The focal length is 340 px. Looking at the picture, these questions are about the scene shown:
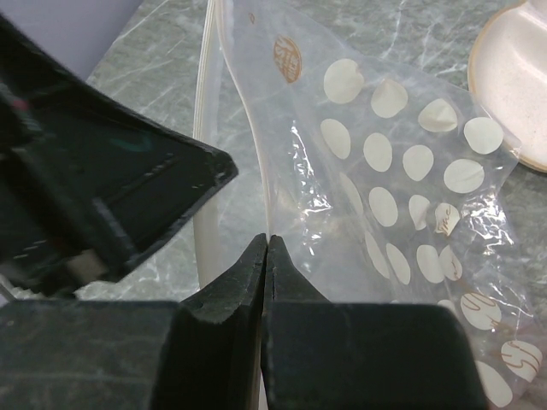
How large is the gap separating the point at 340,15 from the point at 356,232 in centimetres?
25.3

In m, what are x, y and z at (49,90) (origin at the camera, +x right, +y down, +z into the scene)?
(-0.072, -0.035, 0.104)

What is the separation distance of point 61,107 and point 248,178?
9.89 inches

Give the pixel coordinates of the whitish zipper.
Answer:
[202, 101]

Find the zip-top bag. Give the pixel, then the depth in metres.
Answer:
(402, 171), 0.316 metres

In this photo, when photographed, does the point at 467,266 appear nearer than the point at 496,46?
Yes

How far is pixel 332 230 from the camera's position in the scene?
1.053 ft

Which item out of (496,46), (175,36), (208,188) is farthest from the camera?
(175,36)

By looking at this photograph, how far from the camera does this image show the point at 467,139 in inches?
11.51

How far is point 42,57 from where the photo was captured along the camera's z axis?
101 millimetres

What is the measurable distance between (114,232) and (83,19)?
0.476 metres

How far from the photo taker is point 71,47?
1.472 feet

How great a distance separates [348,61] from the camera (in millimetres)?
363

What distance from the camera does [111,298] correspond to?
360 mm

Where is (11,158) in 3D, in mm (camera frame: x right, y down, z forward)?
(-76, -13, 93)

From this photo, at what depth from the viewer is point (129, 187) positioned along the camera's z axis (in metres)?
0.122

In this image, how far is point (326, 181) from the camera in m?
0.333

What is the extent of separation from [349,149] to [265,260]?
0.810ft

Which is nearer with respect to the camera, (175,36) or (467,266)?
(467,266)
